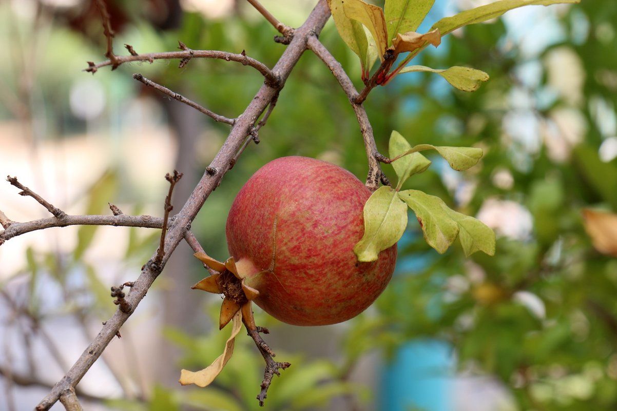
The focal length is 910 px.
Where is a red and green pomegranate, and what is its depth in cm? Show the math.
Position in the image: (305, 242)
Edge pixels: (266, 164), (343, 319)
Apparent size = sqrt((343 - 266)^2 + (319 - 164)^2) = 173 px
Real size: about 8.1 cm
Depth = focal length * real size / apparent size = 910 * 8.1 / 173 = 42.6 cm
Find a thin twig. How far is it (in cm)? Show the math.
Position in the image: (189, 55)
Edge pixels: (89, 62), (276, 77)
Apparent size = sqrt((276 - 89)^2 + (77 - 62)^2) = 188 px
Real size: about 8.5 cm
Depth = focal length * real size / apparent size = 910 * 8.5 / 188 = 41.1 cm
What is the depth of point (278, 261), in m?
0.42
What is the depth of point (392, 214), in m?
0.41
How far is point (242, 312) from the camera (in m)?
0.41
